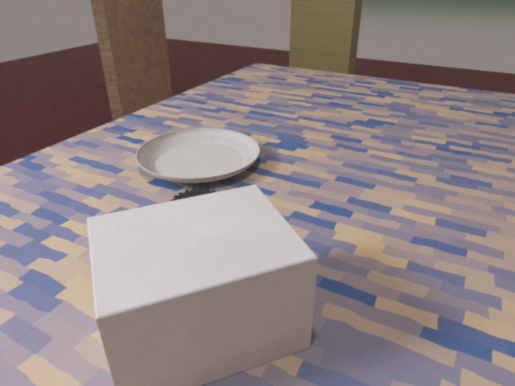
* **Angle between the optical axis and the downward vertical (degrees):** 60
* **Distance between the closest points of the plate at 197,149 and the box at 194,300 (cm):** 13
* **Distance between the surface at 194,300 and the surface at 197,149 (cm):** 35
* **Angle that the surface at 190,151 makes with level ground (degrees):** 0
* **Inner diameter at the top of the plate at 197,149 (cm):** 15
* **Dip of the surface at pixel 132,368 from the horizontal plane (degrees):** 90
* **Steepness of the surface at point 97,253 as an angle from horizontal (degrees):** 0
